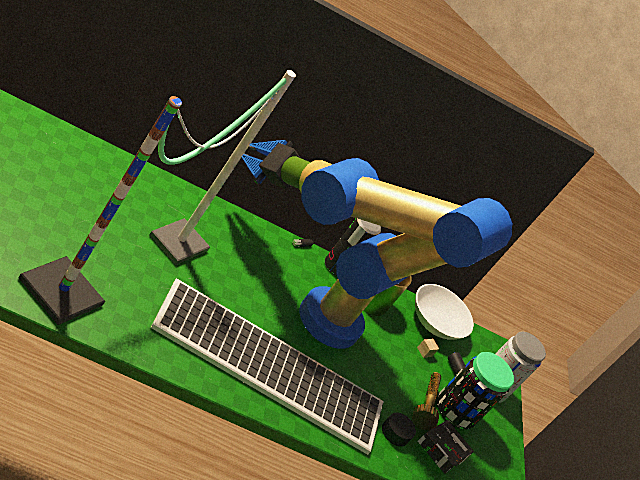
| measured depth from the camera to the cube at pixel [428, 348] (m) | 2.48 |
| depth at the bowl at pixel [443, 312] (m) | 2.61 |
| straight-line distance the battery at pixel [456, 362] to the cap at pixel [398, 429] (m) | 0.27 |
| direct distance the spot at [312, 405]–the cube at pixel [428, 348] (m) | 0.35 |
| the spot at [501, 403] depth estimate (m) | 2.52 |
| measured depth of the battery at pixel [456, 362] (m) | 2.50 |
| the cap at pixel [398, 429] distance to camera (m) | 2.28 |
